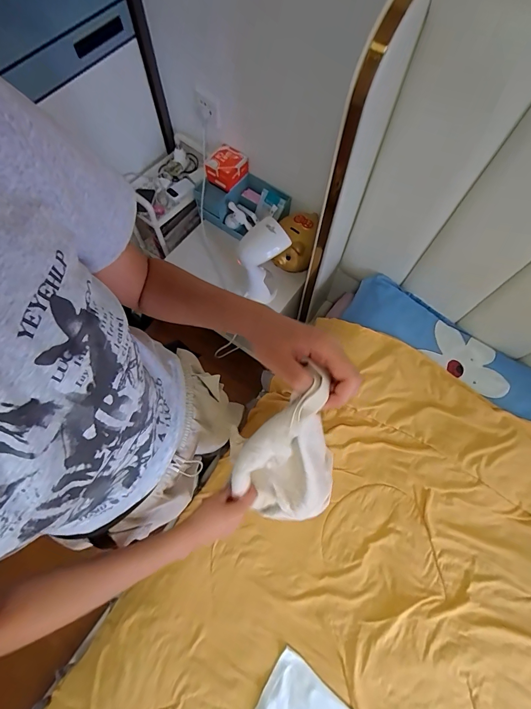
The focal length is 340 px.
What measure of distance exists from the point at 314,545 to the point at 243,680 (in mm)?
321

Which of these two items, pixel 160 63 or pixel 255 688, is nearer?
pixel 255 688

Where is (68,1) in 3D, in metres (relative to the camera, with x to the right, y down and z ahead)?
(-0.436, -0.782, 0.755)

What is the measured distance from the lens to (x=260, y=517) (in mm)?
912

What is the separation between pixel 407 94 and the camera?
960mm

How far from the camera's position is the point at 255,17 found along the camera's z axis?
819 millimetres

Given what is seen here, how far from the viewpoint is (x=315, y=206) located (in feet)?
3.698

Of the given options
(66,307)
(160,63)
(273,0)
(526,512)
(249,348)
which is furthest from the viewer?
(249,348)

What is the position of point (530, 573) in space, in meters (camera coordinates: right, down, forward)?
(0.646, 0.534, 0.830)

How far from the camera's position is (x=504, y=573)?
0.839 meters

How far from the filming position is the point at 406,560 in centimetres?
85.8

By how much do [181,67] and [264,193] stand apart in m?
0.422

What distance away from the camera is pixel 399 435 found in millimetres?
932

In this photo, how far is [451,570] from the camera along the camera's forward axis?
84.8 centimetres

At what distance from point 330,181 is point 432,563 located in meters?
1.027

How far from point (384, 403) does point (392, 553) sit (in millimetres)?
376

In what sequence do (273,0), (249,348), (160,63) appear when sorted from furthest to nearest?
(249,348) > (160,63) > (273,0)

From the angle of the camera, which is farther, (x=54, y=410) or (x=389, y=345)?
(x=389, y=345)

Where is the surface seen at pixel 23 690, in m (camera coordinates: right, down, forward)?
(-0.799, 1.108, 1.125)

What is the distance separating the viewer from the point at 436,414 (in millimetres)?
896

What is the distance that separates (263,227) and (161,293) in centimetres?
60.1

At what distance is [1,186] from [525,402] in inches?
43.85

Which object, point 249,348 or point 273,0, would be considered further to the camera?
point 249,348
